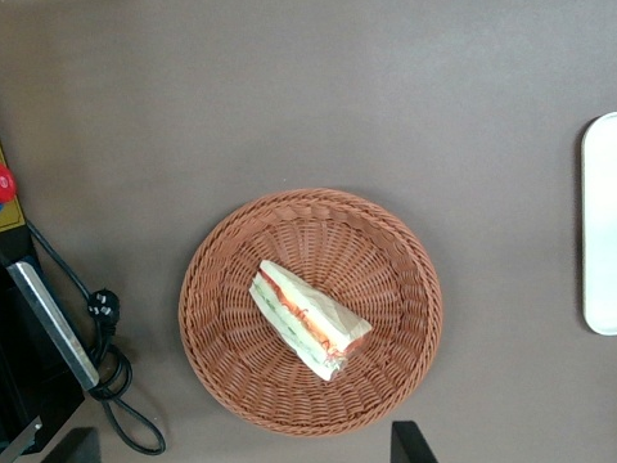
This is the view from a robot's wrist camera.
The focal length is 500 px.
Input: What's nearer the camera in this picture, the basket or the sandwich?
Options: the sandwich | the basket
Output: the sandwich
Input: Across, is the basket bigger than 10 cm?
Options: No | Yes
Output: Yes
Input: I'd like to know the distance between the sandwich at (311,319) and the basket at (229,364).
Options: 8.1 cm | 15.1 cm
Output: 15.1 cm
